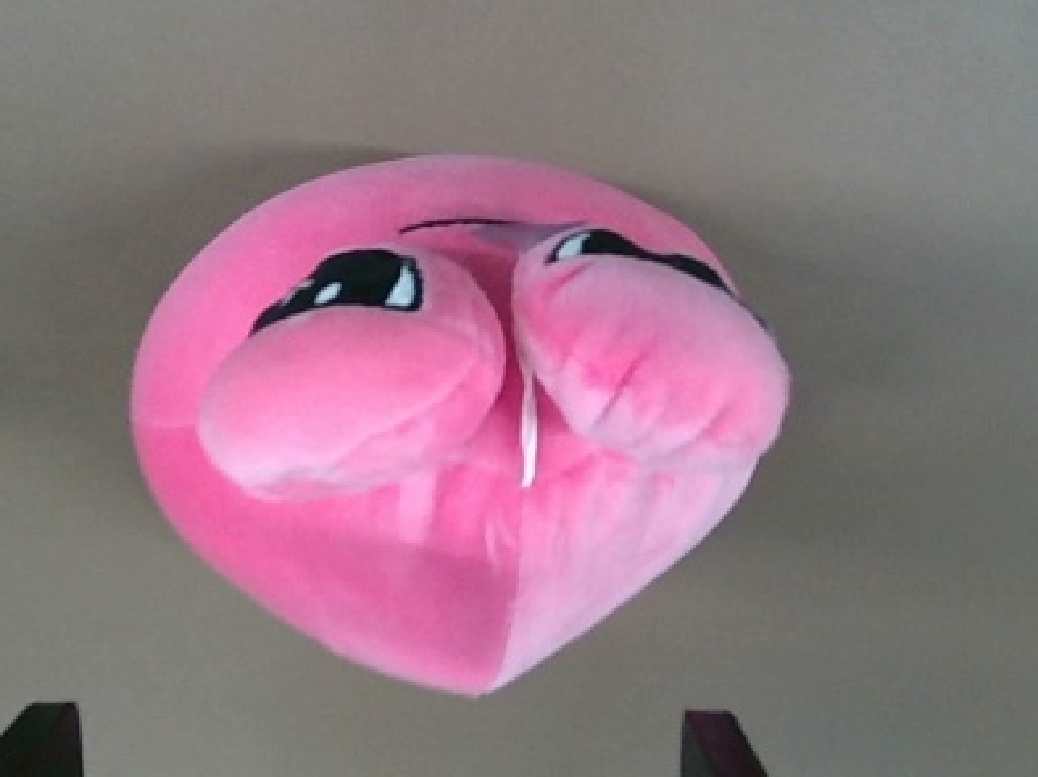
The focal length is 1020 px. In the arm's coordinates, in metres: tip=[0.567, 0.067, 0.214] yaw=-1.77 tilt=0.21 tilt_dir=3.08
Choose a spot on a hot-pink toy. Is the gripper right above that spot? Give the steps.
Hot-pink toy: pixel (449, 393)
Spot straight below the gripper: (398, 533)
Error right in the image: about 0.011 m
Error up in the image: about 0.049 m
Image right, in the arm's axes = (cos(yaw), sin(yaw)) = (cos(-1.77), sin(-1.77)) = (-0.198, -0.980)
Image up, in the arm's axes = (-sin(yaw), cos(yaw)) = (0.980, -0.198)
Move = error right * image right + error up * image up = 0.011 * (-0.198, -0.980) + 0.049 * (0.980, -0.198) = (0.046, -0.020) m
Target = tip + move = (0.567, 0.067) + (0.046, -0.020) = (0.613, 0.047) m
Length of the move = sqrt(0.046^2 + (-0.020)^2) = 0.050 m
Lined up (within 0.02 m)? 0.050 >= 0.02, so no
